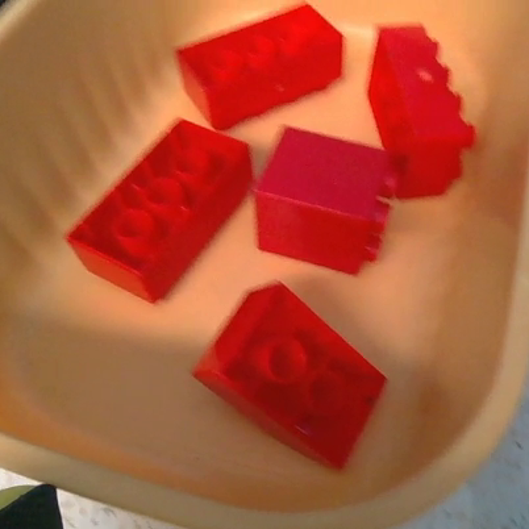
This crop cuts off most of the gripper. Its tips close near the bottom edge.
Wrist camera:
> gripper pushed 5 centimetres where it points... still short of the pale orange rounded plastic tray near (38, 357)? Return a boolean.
True
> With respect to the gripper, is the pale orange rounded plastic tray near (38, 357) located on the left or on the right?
left
